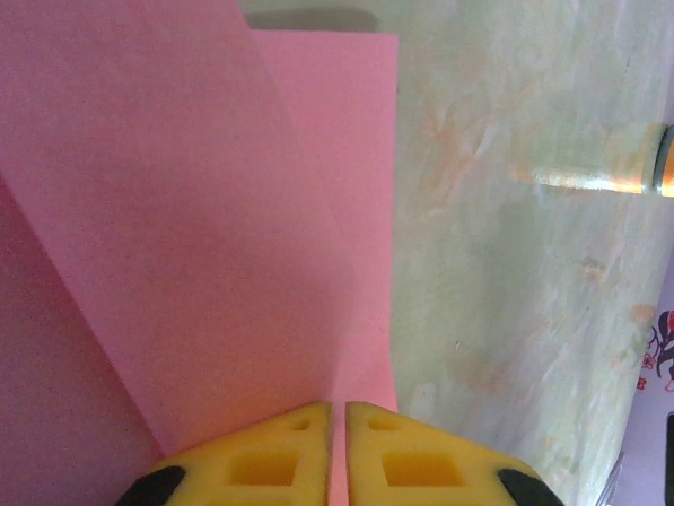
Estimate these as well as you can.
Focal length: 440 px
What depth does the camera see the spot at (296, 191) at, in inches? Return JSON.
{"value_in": 2.9}
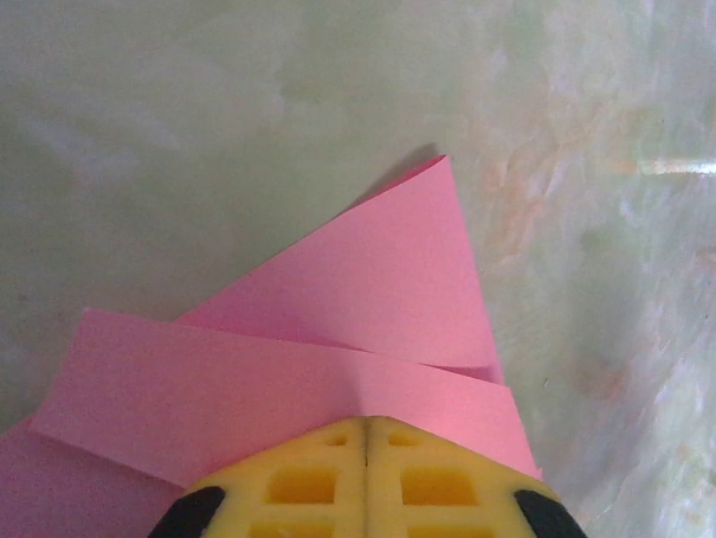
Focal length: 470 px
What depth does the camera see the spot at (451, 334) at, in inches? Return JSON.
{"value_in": 4.2}
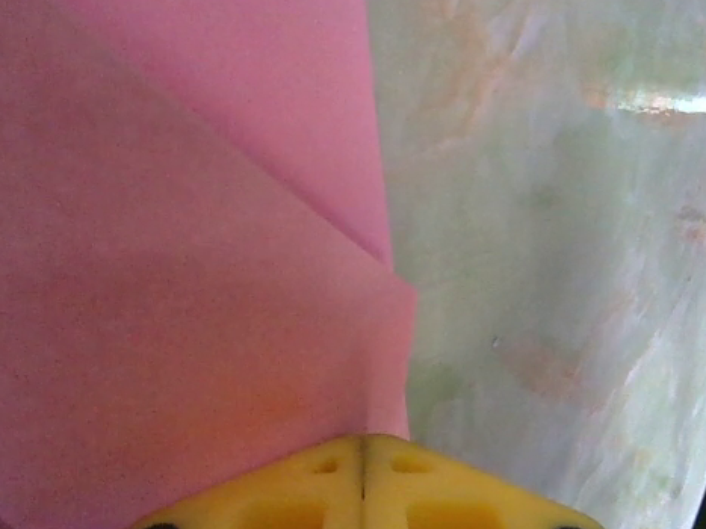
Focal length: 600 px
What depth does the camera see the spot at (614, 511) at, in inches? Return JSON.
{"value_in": 9.5}
